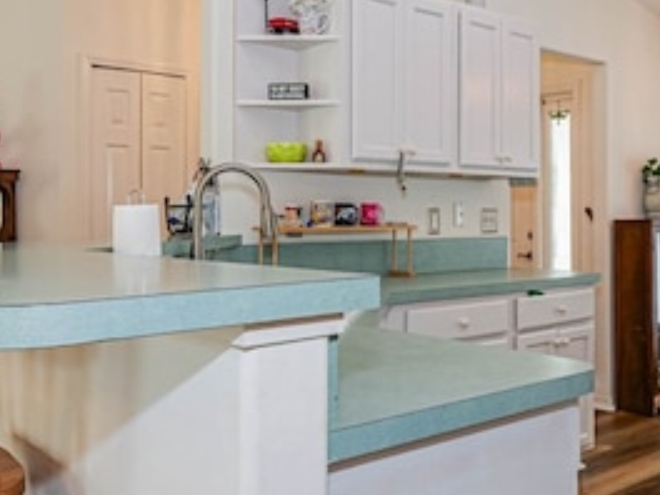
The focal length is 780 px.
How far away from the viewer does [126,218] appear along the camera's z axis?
1.62m

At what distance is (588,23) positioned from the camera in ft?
15.5

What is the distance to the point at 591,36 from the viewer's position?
4740 millimetres

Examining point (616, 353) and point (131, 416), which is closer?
point (131, 416)

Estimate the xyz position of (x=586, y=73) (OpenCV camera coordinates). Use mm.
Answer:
(1714, -1157, 5035)

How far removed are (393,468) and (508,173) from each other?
9.78ft

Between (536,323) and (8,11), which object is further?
(8,11)

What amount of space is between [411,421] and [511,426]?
0.88 feet

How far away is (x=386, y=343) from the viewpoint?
170cm

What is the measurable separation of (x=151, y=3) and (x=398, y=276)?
8.00 ft

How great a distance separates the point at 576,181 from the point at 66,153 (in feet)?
10.5

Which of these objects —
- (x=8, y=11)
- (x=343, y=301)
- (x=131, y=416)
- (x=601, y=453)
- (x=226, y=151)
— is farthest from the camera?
(x=8, y=11)

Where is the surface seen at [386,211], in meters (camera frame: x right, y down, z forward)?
(0.29, -0.18, 3.89)

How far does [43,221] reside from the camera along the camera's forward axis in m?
4.66

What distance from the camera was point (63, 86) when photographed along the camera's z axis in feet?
15.2

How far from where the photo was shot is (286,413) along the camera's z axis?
0.98 m

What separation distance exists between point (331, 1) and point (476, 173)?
1.12 m

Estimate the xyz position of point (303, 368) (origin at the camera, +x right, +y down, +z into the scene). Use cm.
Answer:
(-3, 15, 100)

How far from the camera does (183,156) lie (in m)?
5.09

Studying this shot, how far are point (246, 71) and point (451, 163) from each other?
1028 mm

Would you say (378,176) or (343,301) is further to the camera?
(378,176)

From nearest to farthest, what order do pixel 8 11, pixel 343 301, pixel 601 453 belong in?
pixel 343 301 < pixel 601 453 < pixel 8 11

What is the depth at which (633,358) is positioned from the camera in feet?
15.5
